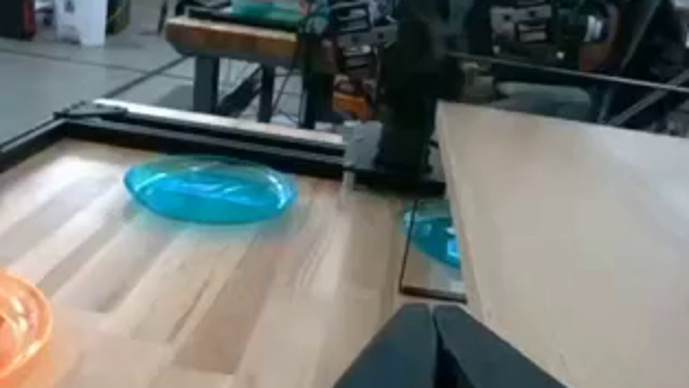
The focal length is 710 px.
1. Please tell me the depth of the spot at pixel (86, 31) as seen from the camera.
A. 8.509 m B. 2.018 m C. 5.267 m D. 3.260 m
C. 5.267 m
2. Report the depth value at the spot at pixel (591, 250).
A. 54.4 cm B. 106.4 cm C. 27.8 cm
C. 27.8 cm
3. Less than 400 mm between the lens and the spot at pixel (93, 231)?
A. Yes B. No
B. No
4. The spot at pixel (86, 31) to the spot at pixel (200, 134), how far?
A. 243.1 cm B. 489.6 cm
B. 489.6 cm
